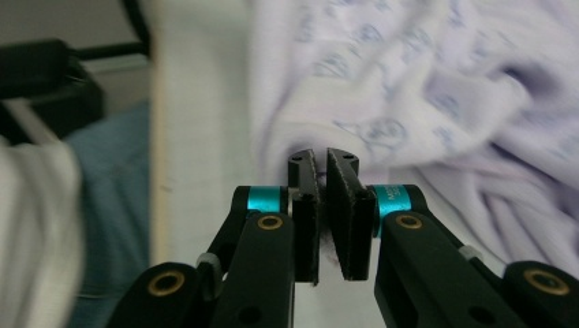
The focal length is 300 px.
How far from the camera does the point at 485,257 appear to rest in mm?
173

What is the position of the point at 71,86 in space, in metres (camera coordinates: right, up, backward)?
(-0.743, 0.262, -1.006)

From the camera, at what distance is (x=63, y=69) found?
35.2 cm

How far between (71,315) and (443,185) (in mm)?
293

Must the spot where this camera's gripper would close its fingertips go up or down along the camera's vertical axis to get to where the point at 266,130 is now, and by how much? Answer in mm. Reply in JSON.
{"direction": "up", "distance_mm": 22}

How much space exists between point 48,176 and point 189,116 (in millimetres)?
173

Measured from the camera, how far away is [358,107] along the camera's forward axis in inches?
5.66

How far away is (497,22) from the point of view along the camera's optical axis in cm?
31.5

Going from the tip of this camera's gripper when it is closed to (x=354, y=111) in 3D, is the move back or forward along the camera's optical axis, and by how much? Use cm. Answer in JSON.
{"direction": "forward", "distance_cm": 3.0}

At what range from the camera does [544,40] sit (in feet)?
0.971

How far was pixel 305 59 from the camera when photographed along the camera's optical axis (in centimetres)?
16.0

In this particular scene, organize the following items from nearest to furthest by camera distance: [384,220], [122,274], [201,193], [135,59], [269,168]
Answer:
1. [384,220]
2. [269,168]
3. [201,193]
4. [122,274]
5. [135,59]

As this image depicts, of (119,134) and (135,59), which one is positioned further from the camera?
(135,59)

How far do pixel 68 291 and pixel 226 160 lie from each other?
0.161 metres

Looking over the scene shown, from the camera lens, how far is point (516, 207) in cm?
18.9

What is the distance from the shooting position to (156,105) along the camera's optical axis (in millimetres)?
246

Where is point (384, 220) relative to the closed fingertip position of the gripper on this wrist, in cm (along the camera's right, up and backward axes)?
(1.4, -0.7, 4.1)

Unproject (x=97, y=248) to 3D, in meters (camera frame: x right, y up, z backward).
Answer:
(-0.182, -0.080, -0.280)

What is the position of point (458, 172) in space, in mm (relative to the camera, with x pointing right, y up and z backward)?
(110, -6, -193)

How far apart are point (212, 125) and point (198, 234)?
0.090 metres

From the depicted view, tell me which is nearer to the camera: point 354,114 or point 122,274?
point 354,114

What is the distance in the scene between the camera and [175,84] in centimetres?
26.1

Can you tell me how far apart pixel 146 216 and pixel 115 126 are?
0.430 feet

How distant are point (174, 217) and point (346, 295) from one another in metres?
0.114

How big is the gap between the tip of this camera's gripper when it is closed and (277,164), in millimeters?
25

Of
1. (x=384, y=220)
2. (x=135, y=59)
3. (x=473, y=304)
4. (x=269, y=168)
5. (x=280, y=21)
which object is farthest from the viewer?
(x=135, y=59)

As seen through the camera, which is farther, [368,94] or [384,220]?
[368,94]
